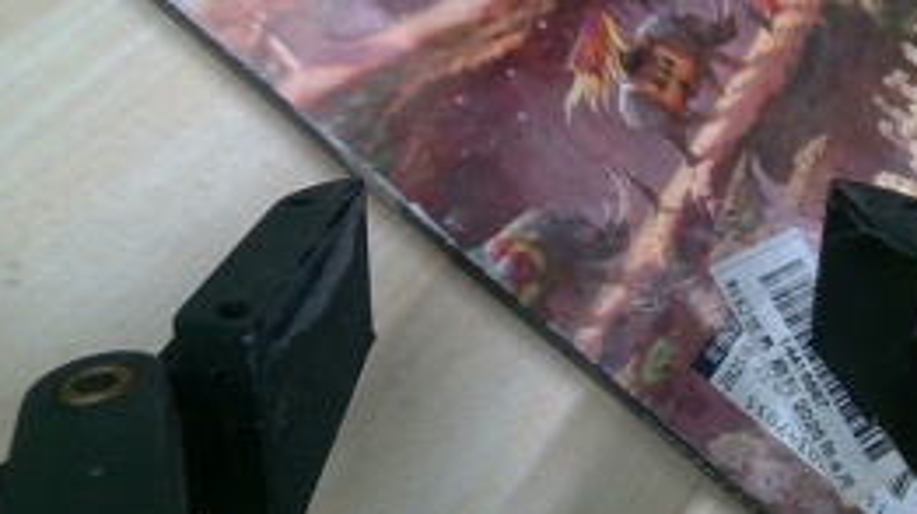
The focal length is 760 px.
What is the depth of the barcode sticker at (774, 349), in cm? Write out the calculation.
True size ≈ 4.0 cm
Edges: (731, 257), (846, 501)
Apparent size = √((846 - 731)² + (501 - 257)²) = 270 px
Distance = focal length · true size / apparent size = 760 · 4.0 / 270 = 11.3 cm
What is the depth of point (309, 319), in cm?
7.3
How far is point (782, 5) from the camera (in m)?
0.149
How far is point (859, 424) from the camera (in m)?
0.117
